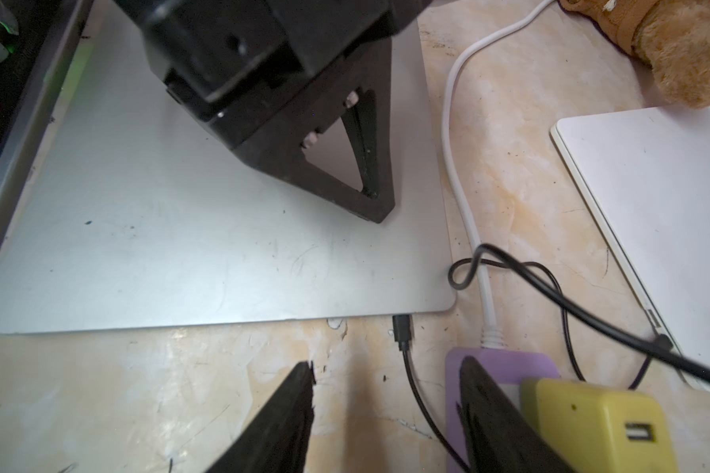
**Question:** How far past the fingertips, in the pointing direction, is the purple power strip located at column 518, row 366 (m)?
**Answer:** approx. 0.030m

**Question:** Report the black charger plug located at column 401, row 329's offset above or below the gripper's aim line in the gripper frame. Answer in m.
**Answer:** down by 0.023m

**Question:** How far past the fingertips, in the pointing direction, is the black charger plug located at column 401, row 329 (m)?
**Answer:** approx. 0.047m

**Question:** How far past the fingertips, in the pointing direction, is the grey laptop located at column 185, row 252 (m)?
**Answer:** approx. 0.052m

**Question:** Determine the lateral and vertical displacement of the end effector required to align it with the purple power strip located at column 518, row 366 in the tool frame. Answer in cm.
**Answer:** right by 6.8cm, down by 2.9cm

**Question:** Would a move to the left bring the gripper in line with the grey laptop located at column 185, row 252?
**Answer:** yes

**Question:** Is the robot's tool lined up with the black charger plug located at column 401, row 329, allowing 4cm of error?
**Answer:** yes

